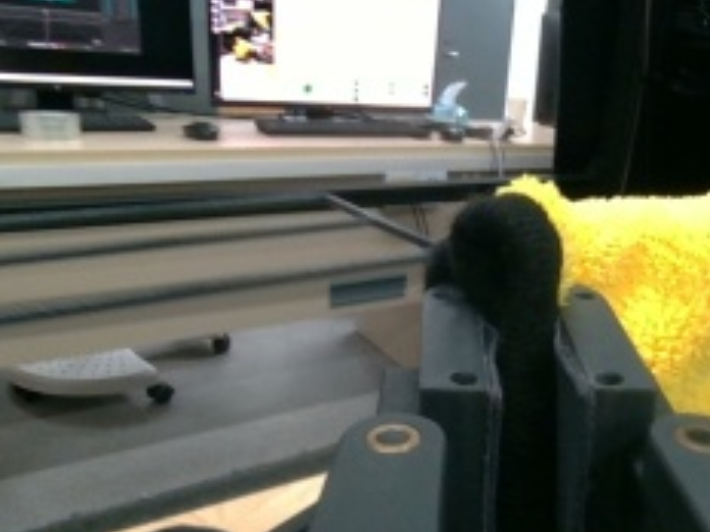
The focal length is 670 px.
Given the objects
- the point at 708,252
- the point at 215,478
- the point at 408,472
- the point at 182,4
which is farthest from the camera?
the point at 182,4

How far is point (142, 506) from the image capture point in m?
1.435

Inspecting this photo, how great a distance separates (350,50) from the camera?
178.5 centimetres

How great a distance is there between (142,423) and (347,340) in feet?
2.430

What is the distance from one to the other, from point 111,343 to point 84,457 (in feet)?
1.135

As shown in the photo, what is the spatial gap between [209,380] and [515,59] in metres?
4.644

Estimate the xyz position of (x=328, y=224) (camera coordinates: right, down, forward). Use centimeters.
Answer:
(-5.5, -9.5, 157.9)

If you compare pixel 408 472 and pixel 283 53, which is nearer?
pixel 408 472

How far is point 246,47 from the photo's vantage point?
170.9 cm

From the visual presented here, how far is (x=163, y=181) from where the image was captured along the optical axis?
1.339 m

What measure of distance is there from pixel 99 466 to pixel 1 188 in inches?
26.78

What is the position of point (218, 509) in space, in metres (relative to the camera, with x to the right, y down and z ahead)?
(-0.106, 0.193, 0.534)

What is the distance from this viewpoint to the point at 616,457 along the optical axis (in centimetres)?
7.2

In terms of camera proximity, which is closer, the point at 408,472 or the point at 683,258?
the point at 408,472

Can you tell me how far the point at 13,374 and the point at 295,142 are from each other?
3.150ft

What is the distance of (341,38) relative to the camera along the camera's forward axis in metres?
1.769

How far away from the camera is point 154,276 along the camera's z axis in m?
1.441

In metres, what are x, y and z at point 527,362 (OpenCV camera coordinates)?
(0.023, 0.013, 0.086)

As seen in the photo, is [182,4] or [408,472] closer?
[408,472]

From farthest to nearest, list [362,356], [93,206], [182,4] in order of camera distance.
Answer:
[362,356] > [182,4] > [93,206]

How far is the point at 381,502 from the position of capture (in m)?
0.059

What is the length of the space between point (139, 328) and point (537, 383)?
1.455 meters

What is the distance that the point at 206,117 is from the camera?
5.863 ft
